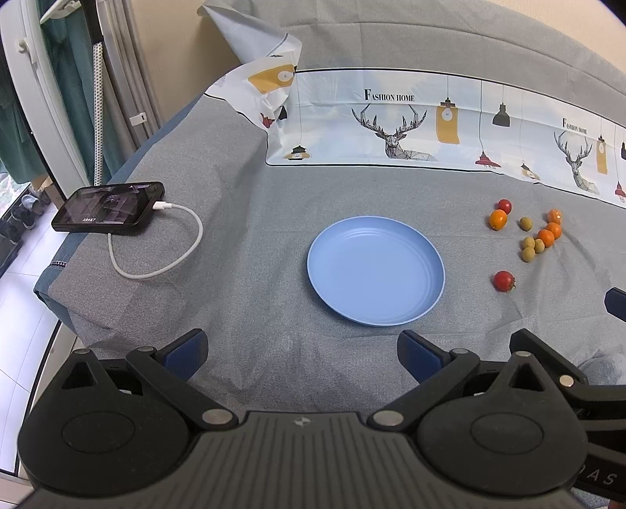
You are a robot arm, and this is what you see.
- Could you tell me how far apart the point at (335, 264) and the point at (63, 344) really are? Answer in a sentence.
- The distance of the point at (335, 264) from the point at (63, 344) is about 949 millimeters.
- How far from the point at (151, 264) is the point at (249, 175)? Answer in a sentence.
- From the point at (249, 175) to the point at (151, 264) it is 280 millimeters.
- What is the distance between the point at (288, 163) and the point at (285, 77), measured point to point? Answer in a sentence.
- The segment joining the point at (288, 163) and the point at (285, 77) has a length of 214 millimeters.
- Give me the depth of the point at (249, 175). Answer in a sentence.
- The point at (249, 175) has a depth from the camera of 486 millimeters.
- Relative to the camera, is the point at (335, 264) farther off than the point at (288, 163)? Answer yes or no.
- No.
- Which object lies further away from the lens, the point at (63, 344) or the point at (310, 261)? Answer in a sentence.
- Between the point at (63, 344) and the point at (310, 261), the more distant from the lens is the point at (63, 344).
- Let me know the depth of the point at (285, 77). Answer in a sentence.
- Relative to the camera, the point at (285, 77) sits at a depth of 574 millimeters.
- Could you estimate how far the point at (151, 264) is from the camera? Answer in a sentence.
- From the viewpoint of this photo, the point at (151, 264) is 259 millimeters away.
